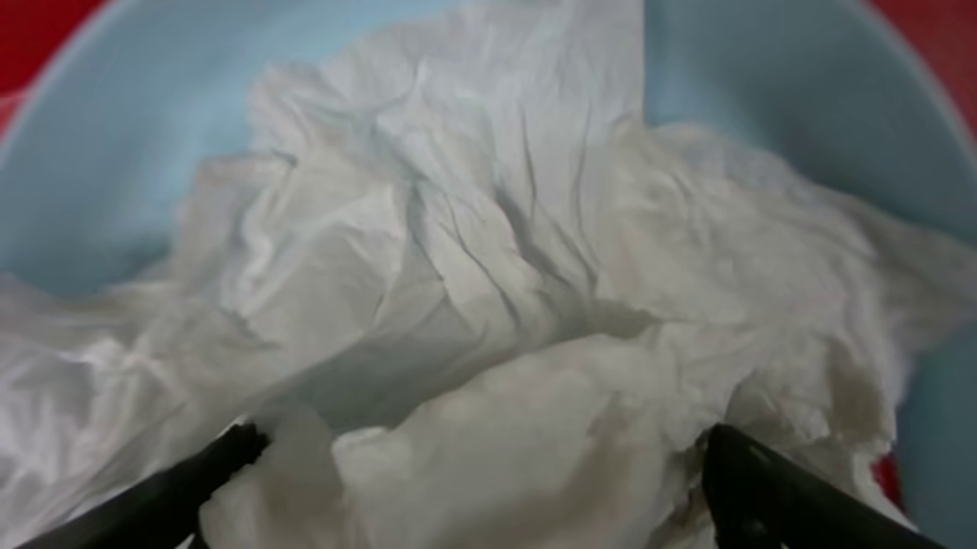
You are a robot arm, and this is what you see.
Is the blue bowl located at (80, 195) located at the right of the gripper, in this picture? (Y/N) N.
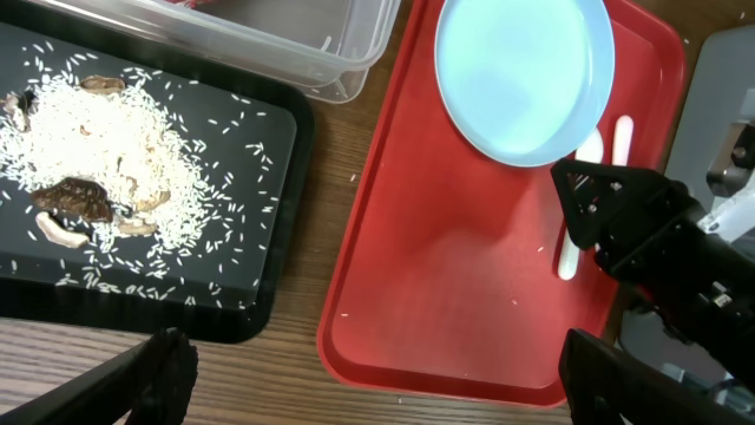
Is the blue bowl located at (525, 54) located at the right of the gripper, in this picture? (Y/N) Y.
